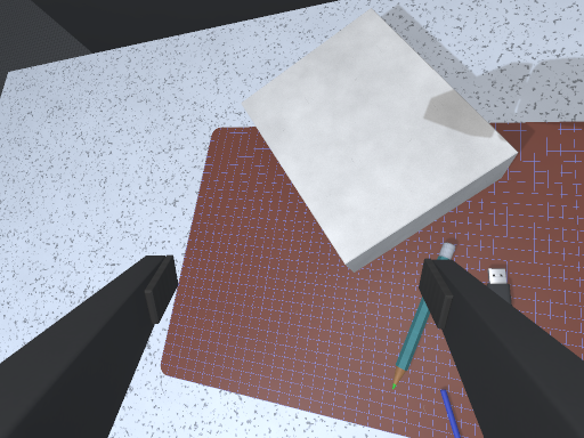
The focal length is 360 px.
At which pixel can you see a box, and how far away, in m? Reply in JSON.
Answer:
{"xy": [375, 139], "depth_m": 0.299}

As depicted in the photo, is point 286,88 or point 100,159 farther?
point 100,159

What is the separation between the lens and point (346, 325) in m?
0.317

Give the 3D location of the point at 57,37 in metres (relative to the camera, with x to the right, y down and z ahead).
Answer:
(-1.355, -1.052, 2.058)

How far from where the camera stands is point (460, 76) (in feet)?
1.143

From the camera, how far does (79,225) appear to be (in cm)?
44.5

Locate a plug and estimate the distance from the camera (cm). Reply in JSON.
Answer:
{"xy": [500, 284], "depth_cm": 28.2}

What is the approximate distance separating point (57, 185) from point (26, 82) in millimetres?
213

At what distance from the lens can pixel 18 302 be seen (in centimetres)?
44.0

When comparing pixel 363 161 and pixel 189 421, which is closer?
pixel 363 161

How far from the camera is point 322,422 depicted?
0.993 feet

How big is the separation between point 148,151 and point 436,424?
41.5 cm

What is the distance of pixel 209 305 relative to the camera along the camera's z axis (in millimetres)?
362

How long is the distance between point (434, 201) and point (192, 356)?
0.268 meters

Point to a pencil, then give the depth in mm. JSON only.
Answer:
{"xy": [418, 326], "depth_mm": 291}

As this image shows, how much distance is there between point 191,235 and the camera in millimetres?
391

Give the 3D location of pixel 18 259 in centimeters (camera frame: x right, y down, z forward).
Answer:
(-35.3, 5.2, 46.0)

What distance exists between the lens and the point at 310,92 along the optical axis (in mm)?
331

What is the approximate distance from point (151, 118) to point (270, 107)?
200 millimetres

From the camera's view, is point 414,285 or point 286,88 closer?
point 414,285
